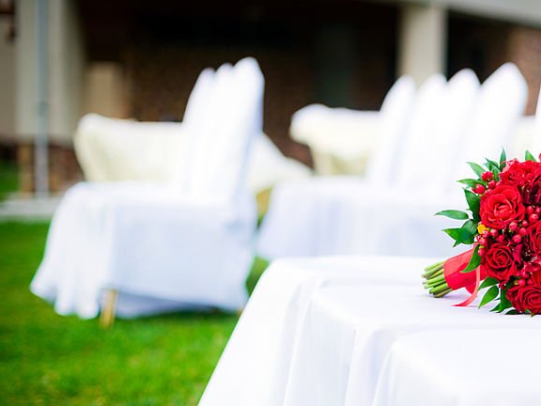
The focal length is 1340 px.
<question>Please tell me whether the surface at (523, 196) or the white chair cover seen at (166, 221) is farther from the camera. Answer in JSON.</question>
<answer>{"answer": "white chair cover seen at (166, 221)"}</answer>
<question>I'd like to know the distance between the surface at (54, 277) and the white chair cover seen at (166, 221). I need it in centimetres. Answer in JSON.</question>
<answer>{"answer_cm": 54.2}</answer>
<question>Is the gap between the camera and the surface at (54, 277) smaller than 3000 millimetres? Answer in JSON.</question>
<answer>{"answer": false}</answer>
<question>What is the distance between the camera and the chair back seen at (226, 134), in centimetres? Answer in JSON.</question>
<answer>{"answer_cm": 427.7}</answer>
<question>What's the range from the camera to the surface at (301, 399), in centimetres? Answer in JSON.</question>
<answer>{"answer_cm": 247.2}</answer>
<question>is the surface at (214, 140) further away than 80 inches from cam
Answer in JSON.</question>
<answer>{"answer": true}</answer>
